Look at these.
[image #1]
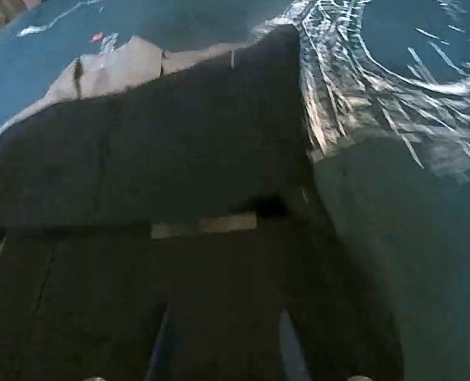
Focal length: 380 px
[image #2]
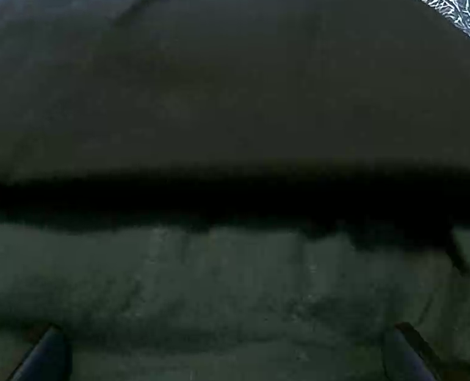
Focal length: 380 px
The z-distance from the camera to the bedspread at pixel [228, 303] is 9 cm.
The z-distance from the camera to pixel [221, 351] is 9 cm.
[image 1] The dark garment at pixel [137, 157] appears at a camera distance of 32 cm.
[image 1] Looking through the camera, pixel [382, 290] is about 20 cm away.
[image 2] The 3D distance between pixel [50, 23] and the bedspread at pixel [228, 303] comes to 20 cm.
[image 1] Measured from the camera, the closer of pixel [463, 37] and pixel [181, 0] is pixel [463, 37].
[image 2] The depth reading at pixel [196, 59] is 15 cm.
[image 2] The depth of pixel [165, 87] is 14 cm.
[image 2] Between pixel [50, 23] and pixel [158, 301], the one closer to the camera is pixel [158, 301].
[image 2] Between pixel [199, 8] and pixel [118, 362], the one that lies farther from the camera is pixel [199, 8].
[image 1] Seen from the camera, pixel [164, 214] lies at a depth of 27 cm.
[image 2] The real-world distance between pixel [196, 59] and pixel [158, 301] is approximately 10 cm.
